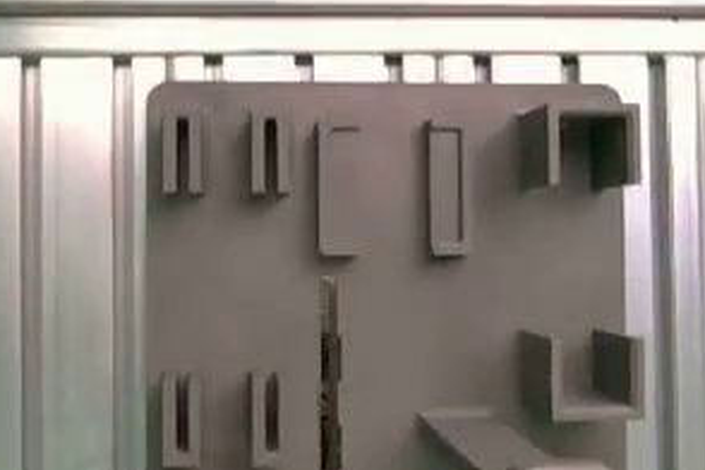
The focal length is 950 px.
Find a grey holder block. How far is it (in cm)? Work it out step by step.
Position in the image: (571, 140)
Edges: (521, 146), (639, 146)
Span in pixels = 639 - 521 = 118 px
True span ~ 4.7 cm
Distance from the camera = focal length * true span / span in pixels = 950 * 4.7 / 118 = 37.8 cm
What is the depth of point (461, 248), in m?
0.399
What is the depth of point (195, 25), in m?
0.417
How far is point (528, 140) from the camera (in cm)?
40.0
